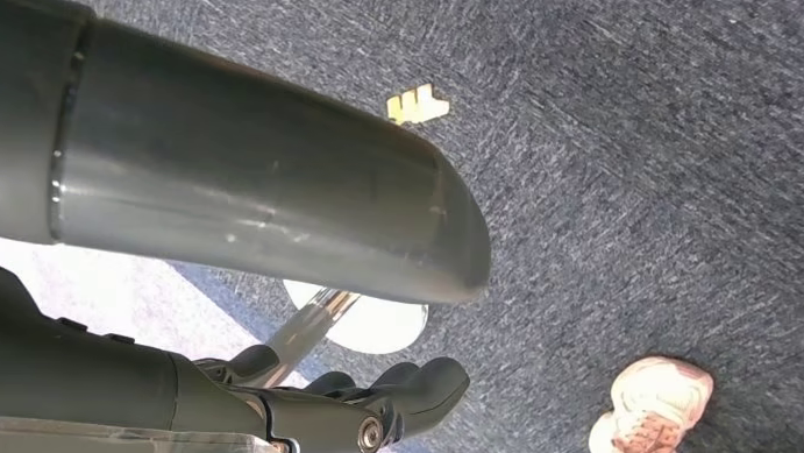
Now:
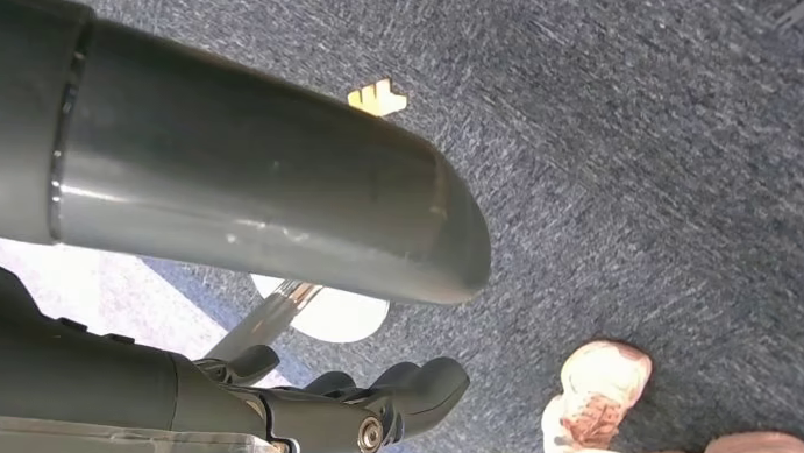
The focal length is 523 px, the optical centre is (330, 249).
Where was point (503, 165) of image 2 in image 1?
[551, 172]
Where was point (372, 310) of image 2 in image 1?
[410, 321]
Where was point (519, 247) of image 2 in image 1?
[567, 257]
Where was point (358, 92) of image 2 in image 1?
[398, 98]
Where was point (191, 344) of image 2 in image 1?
[222, 352]
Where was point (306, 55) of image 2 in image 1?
[344, 60]
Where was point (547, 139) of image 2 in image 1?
[600, 144]
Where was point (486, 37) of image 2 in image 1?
[536, 38]
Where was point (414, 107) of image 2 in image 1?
[457, 112]
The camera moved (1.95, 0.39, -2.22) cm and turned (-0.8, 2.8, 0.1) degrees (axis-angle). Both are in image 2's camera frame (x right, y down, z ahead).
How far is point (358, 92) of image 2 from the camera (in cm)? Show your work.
In image 1: (398, 98)
Lens distortion: small
With the camera's turn undone = (398, 98) rotated by (0.8, -2.8, -0.1) degrees = (372, 91)
Parallax in x = 372 - 358 = 14 px
Pixels from centre = 372 - 330 = 42 px
Depth = (focal length × move right - pixels from centre × move ahead) / parallax = (523 × 1.95 - 42 × (-2.22)) / 14 = (1019.85 - (-93.24)) / 14 = 1113.09 / 14 = 79.5 cm
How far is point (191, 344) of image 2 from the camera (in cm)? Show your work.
In image 1: (222, 352)
Lens distortion: small
With the camera's turn undone = (222, 352) rotated by (0.8, -2.8, -0.1) degrees = (196, 346)
Parallax in x = 196 - 191 = 5 px, too small to triangulate
Depth by eye ≈ 163.4 cm
